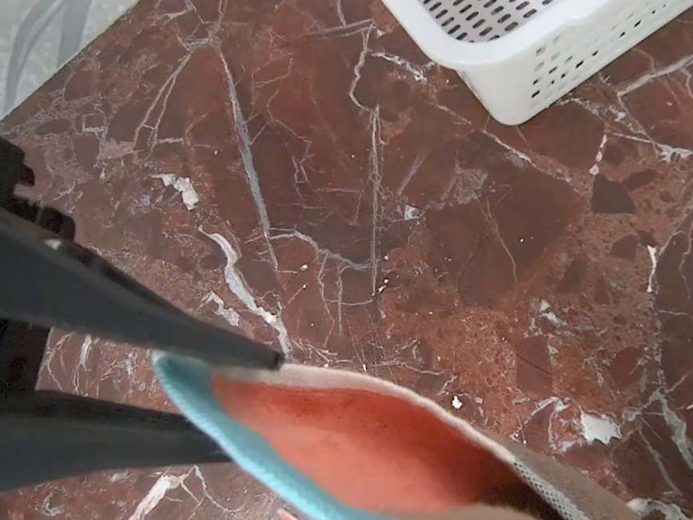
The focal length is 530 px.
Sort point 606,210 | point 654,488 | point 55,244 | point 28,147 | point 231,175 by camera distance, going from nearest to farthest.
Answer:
point 55,244, point 654,488, point 606,210, point 231,175, point 28,147

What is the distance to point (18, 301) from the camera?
12.6 centimetres

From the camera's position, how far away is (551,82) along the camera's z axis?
0.307 m

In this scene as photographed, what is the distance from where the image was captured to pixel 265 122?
0.443 meters

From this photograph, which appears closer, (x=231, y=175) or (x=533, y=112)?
(x=533, y=112)

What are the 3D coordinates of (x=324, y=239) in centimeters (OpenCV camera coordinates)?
(-1.1, -1.2, 37.7)

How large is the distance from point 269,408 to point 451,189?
24.8 cm

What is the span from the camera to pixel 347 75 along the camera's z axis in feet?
1.407

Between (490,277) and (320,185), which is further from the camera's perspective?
(320,185)

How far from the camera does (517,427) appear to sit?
10.89 inches

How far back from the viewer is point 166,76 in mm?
511

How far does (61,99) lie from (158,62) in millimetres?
101

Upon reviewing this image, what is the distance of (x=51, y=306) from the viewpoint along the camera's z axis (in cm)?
12.7

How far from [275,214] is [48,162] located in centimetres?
24.0

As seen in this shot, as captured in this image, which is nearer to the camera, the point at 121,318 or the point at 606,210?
the point at 121,318

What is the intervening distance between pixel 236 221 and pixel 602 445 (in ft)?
0.938

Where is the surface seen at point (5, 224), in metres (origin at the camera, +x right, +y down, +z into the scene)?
(-0.069, -0.006, 0.129)

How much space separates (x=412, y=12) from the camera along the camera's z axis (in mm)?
279

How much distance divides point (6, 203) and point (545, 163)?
0.907 feet

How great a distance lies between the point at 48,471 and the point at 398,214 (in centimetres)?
26.6

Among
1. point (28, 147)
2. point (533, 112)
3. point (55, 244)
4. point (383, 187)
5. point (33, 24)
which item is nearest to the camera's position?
point (55, 244)

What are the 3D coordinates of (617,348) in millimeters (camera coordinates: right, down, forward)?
(149, 46, 270)

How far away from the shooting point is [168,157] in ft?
1.539
